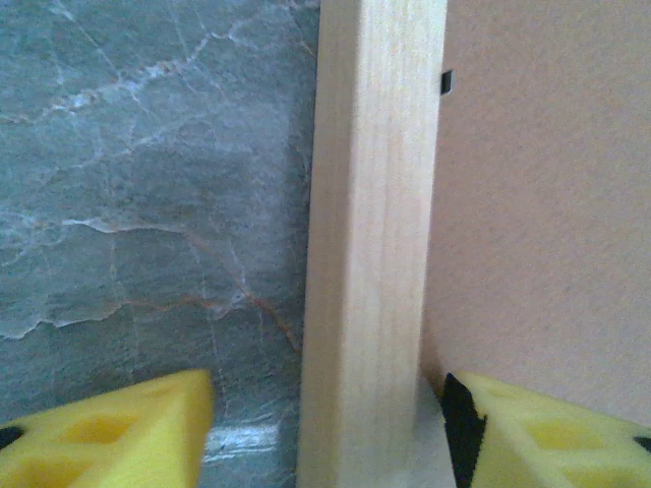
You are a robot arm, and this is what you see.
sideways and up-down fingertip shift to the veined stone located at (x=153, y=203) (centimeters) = 3.8 to the left / 4.2 up
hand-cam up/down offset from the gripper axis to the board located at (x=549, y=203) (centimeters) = 3.0 up
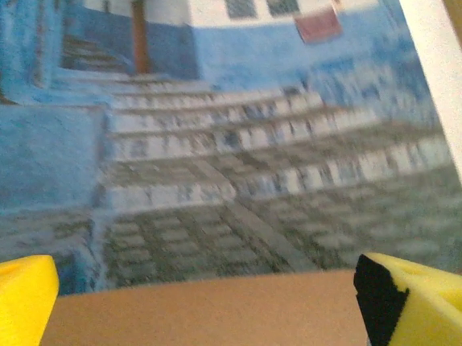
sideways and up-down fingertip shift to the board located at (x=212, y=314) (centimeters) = 0.4 to the right / 6.9 down
